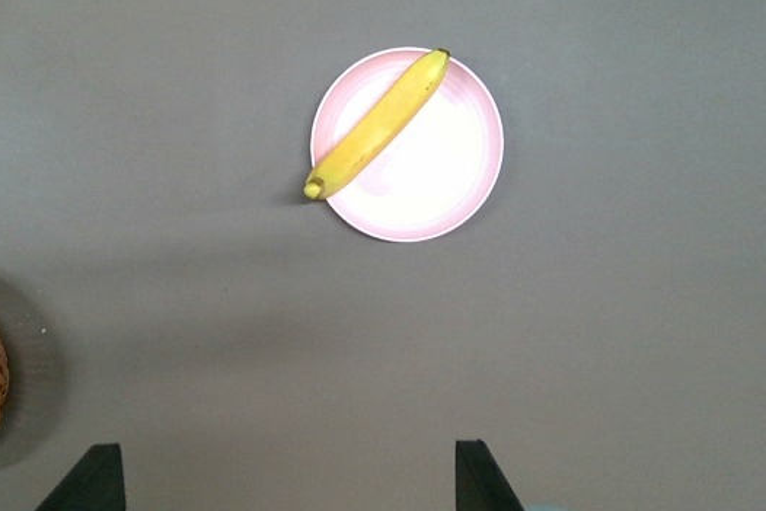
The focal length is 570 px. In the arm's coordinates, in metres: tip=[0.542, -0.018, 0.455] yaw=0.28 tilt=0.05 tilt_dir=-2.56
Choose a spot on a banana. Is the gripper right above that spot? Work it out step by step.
Banana: pixel (408, 93)
Spot straight below the gripper: (331, 245)
Gap right in the image ≈ 0.076 m
Gap up in the image ≈ 0.153 m
Image right, in the arm's axes = (cos(yaw), sin(yaw)) = (cos(0.28), sin(0.28)) = (0.961, 0.276)
Image up, in the arm's axes = (-sin(yaw), cos(yaw)) = (-0.276, 0.961)
Move = gap right · image right + gap up · image up = 0.076 · (0.961, 0.276) + 0.153 · (-0.276, 0.961) = (0.031, 0.168) m
New position = tip + move = (0.542, -0.018) + (0.031, 0.168) = (0.573, 0.150) m
Length of the move = √(0.031² + 0.168²) = 0.171 m
Lined up (within 0.02 m)? 0.171 ≥ 0.02, so no
